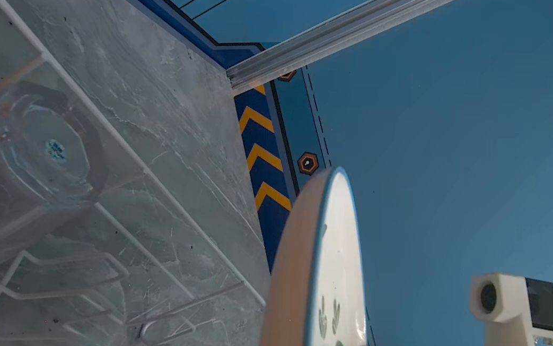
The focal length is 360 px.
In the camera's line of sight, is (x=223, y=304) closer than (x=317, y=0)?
Yes

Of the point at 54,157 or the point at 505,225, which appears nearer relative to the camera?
the point at 54,157

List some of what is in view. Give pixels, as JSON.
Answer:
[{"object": "plate", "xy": [341, 282]}]

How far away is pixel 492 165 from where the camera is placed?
2.055ft

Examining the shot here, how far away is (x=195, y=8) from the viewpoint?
596mm

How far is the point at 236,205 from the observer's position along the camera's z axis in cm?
61.6

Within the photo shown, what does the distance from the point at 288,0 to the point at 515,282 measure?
54.6 centimetres

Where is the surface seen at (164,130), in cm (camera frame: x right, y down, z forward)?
(-15.3, -5.3, 48.1)

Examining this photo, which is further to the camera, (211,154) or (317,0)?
(317,0)

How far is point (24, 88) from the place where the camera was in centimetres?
17.8

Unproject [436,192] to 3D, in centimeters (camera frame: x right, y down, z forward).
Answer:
(28.6, 3.5, 65.3)

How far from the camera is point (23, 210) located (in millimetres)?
175

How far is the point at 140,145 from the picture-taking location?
42.5 centimetres

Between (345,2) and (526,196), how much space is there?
443 mm

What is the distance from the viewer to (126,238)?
1.187 feet

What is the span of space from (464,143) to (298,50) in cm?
35.8

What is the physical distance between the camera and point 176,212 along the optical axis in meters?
0.448

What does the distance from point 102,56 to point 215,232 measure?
0.262 meters
